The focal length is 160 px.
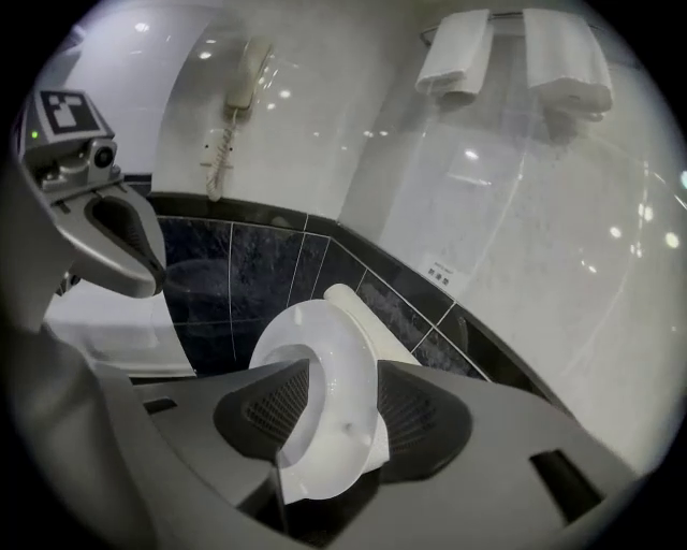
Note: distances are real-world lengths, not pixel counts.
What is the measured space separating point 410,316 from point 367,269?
177 millimetres

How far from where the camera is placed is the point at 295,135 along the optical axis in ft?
1.13

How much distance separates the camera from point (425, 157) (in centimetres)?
29.8

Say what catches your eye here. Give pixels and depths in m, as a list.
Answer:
- small wall plate [438, 269]: 0.297 m

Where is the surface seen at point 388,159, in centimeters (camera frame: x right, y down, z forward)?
(11.9, -33.4, 38.0)

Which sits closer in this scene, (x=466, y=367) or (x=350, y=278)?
(x=466, y=367)

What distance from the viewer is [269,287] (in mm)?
583

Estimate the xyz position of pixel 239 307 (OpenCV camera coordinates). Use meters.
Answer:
(-0.406, 0.106, 0.558)

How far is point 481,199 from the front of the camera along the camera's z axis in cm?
22.3

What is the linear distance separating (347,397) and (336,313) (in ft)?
0.35

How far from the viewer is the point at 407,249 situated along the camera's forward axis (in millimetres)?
353

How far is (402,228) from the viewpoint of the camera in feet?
1.19

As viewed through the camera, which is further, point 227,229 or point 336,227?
point 336,227

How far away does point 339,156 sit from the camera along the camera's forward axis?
1.436 ft

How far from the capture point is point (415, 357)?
32.9cm

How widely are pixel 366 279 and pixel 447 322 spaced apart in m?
0.24

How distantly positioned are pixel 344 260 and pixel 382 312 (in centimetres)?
22.1
